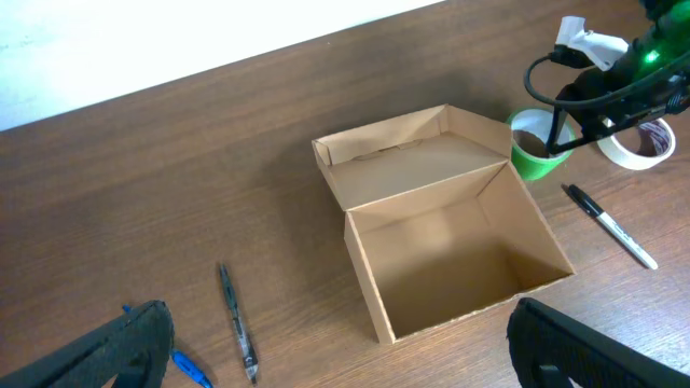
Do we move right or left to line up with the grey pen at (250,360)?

left

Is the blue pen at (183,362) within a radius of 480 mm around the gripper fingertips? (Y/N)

Y

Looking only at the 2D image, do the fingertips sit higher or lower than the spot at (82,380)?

higher

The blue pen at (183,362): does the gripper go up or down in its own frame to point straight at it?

down

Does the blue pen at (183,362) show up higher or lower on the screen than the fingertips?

lower

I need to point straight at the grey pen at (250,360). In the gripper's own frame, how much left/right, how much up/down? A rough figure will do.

4 in left, 10 in down

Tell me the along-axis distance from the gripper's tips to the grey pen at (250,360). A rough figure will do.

8 in

